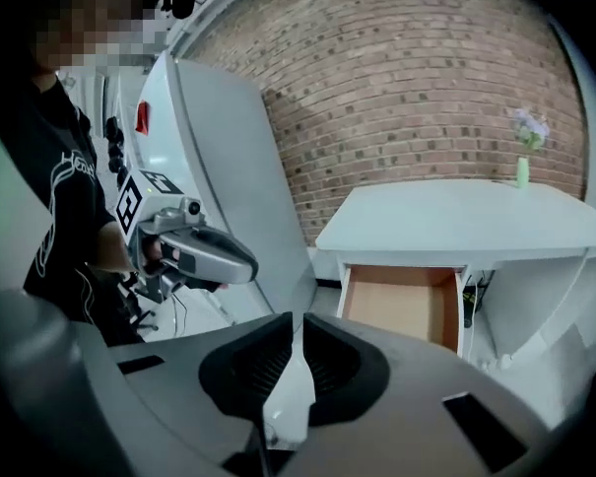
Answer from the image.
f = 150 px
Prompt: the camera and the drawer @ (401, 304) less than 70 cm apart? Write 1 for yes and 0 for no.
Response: 1

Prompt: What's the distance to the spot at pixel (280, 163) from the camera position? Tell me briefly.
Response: 85.4 cm or so.

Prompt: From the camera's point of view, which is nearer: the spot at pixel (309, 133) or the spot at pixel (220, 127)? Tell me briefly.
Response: The spot at pixel (220, 127), by the look of it.

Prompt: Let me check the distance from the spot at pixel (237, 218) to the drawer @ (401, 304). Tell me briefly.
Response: approx 66.5 cm

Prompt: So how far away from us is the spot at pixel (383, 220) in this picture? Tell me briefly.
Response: 36.1 cm, roughly.

